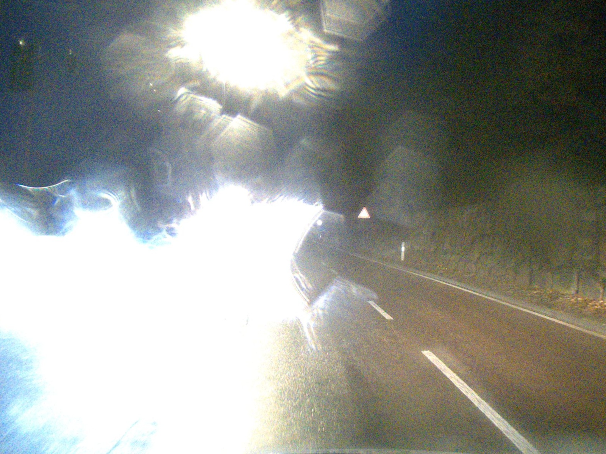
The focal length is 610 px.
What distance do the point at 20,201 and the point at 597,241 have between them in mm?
34288

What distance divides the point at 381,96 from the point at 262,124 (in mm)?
38889

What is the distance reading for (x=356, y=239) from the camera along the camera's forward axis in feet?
143

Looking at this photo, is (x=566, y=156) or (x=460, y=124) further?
(x=460, y=124)

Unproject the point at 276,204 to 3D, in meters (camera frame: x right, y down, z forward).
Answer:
(-1.08, -0.91, 25.51)

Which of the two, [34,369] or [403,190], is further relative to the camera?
[403,190]

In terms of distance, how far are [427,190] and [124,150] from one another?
95.7 ft

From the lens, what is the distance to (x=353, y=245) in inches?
1722

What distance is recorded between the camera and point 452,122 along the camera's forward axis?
120 feet

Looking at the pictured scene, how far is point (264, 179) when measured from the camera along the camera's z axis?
83.7 feet

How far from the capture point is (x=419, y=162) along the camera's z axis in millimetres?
41235

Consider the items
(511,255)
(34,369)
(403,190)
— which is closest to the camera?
(34,369)

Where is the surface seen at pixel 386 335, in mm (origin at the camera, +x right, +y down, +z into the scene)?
(1275, 1585, 9338)

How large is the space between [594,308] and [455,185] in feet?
85.1

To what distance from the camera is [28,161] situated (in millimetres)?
38165

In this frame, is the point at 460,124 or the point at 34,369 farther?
the point at 460,124

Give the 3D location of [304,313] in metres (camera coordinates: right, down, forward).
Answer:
(0.03, 1.54, 11.38)

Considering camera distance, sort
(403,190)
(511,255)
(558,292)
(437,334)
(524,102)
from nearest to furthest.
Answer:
(437,334) < (558,292) < (511,255) < (524,102) < (403,190)

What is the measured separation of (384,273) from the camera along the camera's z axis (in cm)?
4346

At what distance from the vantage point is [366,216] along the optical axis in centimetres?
4364

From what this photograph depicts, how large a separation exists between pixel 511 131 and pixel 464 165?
1071 centimetres

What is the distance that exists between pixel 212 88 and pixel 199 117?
4.19 ft

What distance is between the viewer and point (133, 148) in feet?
56.1
